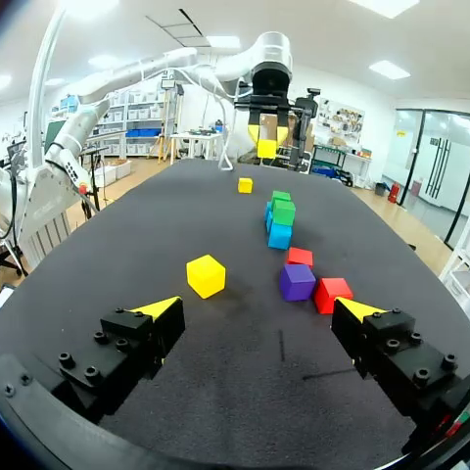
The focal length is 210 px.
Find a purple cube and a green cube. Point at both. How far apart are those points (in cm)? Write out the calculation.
Purple cube: at (297, 281), depth ~ 21.0 cm
Green cube: at (284, 211), depth ~ 30.7 cm
Gap in the image plane ~ 8.2 cm
Depth gap = 30.7 - 21.0 = 9.7 cm
Distance = sqrt(gap in the image plane**2 + depth gap**2) = sqrt(8.2**2 + 9.7**2) = 12.7 cm
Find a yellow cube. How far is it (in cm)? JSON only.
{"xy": [206, 273], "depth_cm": 19.7}
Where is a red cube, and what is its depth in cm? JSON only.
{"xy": [332, 288], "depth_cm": 20.8}
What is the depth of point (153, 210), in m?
0.358
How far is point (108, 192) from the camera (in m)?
2.166
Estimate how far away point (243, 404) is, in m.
0.112
